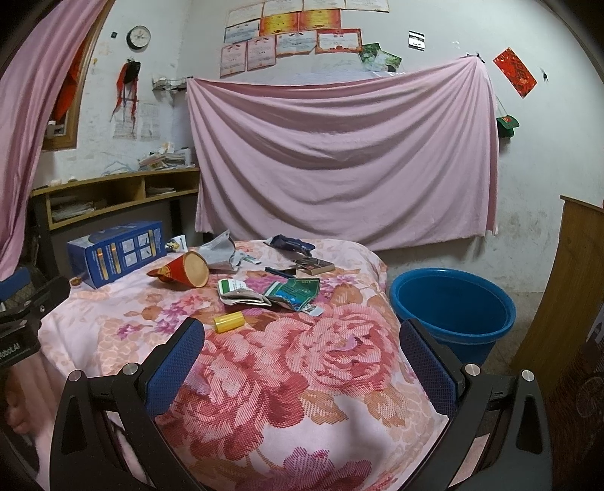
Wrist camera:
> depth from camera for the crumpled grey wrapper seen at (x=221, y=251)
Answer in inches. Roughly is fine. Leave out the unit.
14
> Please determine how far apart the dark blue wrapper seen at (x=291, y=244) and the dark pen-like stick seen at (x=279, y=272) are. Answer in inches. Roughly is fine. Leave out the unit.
4
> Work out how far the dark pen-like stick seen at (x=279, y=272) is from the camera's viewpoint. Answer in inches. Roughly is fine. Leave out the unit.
14
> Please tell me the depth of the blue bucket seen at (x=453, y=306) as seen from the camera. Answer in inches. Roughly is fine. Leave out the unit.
18
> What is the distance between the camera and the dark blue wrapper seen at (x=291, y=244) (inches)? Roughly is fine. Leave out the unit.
18
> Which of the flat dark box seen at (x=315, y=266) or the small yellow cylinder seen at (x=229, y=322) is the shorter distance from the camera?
small yellow cylinder
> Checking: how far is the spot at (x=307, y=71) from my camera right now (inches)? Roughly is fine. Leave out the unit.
41
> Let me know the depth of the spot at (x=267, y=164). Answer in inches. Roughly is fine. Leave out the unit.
48
